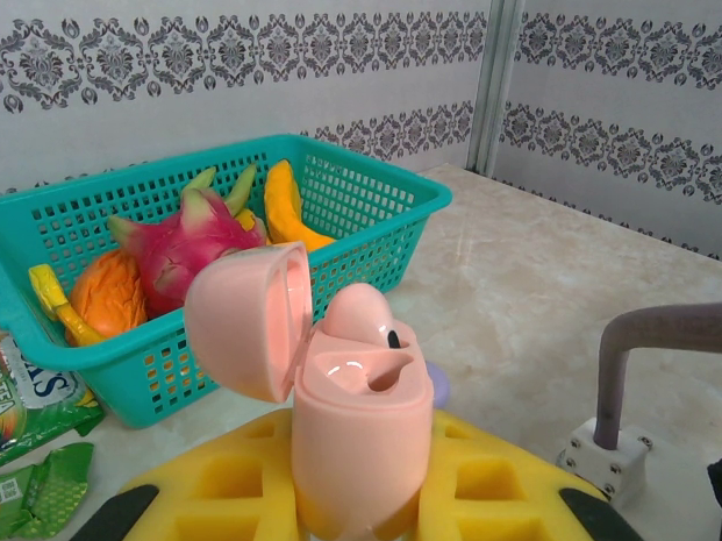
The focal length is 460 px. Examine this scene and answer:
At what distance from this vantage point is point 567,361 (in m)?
0.391

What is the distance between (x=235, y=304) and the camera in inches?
2.59

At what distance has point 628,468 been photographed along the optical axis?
0.492 ft

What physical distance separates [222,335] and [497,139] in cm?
82.3

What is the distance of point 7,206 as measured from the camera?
0.380 meters

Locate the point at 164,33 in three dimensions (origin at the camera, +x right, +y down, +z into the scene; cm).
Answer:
(-19.0, -23.0, 43.6)

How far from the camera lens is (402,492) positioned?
6.1 cm

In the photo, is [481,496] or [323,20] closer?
[481,496]

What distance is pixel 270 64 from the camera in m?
0.521

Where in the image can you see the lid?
(248, 324)

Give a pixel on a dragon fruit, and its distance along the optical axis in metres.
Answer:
(181,250), 0.347 metres

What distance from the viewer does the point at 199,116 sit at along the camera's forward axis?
493 millimetres

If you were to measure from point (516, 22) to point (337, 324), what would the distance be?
0.779 meters

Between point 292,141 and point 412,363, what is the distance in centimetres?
51.9

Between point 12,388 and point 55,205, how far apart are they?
173 mm

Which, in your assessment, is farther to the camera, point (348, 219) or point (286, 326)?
point (348, 219)

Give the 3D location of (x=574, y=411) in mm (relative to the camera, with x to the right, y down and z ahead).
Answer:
(161, 106, 344)

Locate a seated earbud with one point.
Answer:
(359, 314)

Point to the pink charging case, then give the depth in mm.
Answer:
(362, 436), 58 mm

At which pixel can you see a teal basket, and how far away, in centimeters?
(373, 210), 49.3 centimeters

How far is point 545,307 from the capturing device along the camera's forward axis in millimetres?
455

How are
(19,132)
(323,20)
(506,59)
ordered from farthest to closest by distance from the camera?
(506,59) → (323,20) → (19,132)
